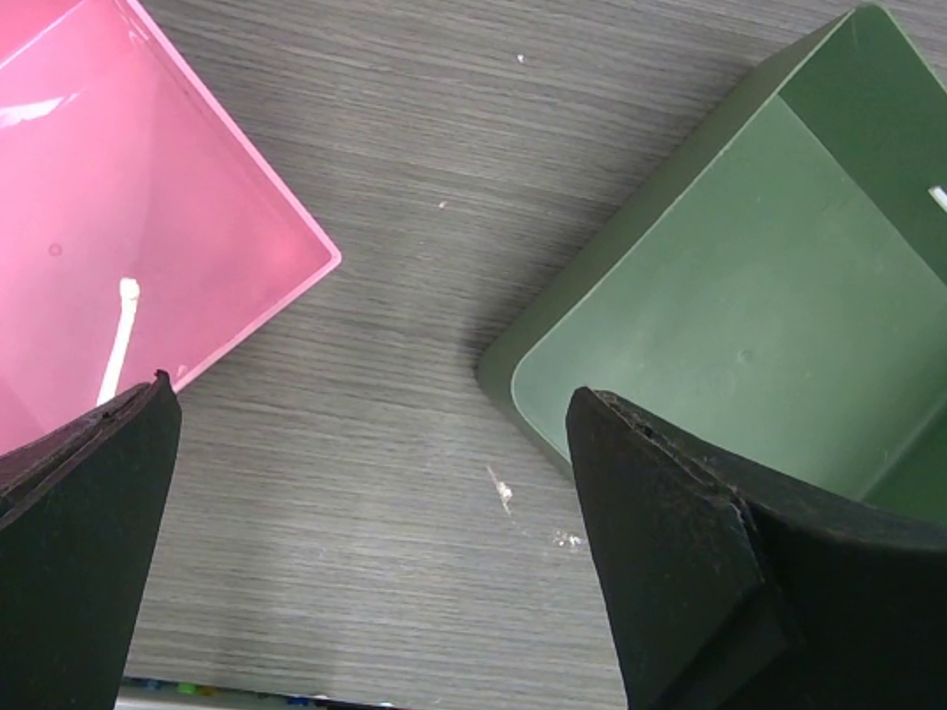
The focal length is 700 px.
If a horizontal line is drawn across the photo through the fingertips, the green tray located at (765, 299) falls above it.
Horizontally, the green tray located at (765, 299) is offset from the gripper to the right.
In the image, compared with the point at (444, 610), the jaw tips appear higher.
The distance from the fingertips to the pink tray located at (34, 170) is 7.8 inches.
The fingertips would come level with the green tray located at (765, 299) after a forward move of 4.8 inches.
